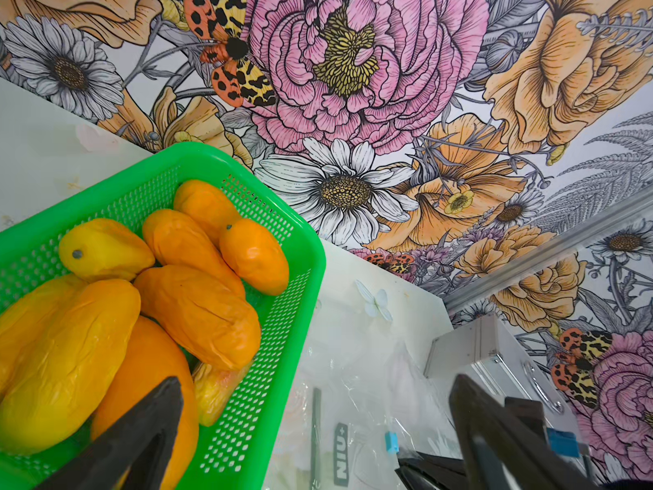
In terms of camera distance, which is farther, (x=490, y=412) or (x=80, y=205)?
(x=80, y=205)

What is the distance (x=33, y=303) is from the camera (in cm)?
21.9

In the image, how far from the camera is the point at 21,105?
340 millimetres

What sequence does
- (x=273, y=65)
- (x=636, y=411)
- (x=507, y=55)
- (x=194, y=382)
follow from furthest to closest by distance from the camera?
(x=636, y=411) → (x=507, y=55) → (x=273, y=65) → (x=194, y=382)

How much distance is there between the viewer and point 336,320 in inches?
20.66

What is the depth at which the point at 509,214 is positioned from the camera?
0.650 meters

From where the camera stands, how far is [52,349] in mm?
190

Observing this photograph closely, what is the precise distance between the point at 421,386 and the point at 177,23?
2.296 feet

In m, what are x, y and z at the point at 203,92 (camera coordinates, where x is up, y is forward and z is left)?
(0.205, 0.384, 0.176)

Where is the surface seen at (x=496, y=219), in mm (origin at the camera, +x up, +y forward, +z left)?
(57, 658, -400)

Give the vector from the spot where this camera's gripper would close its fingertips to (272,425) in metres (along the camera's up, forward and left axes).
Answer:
(-0.107, 0.159, 0.047)

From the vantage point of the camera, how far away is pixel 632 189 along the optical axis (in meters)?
0.631

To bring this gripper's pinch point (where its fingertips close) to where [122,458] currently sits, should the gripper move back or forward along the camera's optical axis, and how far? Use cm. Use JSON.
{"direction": "back", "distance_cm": 2.8}

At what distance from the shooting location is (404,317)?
2.229ft

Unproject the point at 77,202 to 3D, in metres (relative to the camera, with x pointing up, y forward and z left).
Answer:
(0.036, 0.242, 0.225)

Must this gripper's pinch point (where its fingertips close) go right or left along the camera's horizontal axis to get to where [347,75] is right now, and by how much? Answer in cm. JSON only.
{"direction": "right", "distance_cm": 3.2}

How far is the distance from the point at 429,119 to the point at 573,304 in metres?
0.591

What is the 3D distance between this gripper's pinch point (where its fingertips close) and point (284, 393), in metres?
0.205

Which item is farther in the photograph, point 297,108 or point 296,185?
point 296,185

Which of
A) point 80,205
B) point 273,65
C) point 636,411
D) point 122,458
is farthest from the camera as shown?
point 636,411

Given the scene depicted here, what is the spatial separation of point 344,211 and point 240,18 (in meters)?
0.353

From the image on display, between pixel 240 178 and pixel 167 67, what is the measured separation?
0.161 meters

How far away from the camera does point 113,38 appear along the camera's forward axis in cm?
32.6

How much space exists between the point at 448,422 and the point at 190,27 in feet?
2.507

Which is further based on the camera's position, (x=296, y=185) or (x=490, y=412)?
(x=296, y=185)

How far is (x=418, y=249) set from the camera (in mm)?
709

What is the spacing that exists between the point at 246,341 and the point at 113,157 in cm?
33.7
